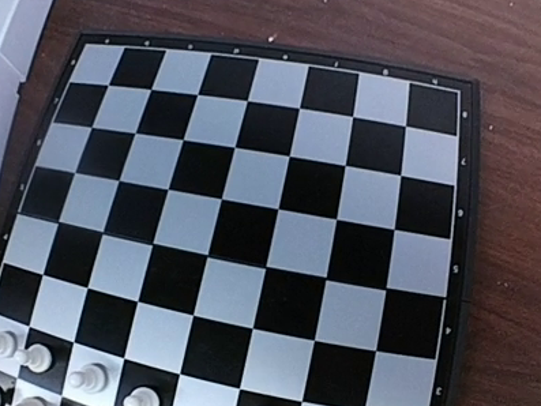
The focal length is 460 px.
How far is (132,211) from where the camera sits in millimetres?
253

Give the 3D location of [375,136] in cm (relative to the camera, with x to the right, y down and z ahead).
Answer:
(6.0, -3.8, 25.8)

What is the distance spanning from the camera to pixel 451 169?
0.817ft

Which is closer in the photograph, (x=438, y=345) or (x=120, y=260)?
(x=438, y=345)

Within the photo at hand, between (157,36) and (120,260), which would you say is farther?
(157,36)

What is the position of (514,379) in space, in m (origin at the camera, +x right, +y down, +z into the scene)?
(0.137, 0.100, 0.222)

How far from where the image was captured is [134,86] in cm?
28.2

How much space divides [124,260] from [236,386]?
0.090 metres

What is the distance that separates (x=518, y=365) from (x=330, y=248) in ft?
0.424

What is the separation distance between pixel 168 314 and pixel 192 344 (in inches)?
0.80

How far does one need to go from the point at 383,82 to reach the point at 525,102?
0.345ft

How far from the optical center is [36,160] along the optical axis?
0.271m

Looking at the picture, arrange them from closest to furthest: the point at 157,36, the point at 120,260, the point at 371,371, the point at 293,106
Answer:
the point at 371,371 → the point at 120,260 → the point at 293,106 → the point at 157,36

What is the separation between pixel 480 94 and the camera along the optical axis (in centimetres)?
28.2

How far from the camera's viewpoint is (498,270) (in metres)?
0.244

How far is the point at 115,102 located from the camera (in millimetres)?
279

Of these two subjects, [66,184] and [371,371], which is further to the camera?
[66,184]

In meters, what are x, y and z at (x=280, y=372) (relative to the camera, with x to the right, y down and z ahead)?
(0.005, 0.084, 0.220)

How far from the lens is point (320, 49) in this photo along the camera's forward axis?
0.986ft

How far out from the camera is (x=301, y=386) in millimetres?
217

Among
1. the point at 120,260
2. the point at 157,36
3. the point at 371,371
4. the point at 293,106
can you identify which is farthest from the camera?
the point at 157,36

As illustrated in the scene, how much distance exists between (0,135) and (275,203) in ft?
0.662

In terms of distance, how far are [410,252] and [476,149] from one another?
76mm
